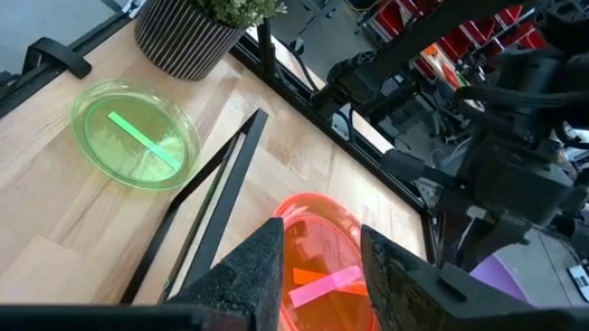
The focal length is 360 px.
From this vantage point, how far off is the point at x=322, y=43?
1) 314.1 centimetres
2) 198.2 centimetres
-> 1
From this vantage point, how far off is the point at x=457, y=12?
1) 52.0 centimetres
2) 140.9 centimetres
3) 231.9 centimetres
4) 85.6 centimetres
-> 1
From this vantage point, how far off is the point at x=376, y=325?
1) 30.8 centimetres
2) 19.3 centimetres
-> 1
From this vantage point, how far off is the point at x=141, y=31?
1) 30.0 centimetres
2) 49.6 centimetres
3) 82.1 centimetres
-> 2
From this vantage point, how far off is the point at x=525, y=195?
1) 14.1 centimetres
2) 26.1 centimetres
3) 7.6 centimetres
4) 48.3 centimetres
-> 2
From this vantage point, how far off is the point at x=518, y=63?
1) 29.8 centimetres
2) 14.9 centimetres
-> 1
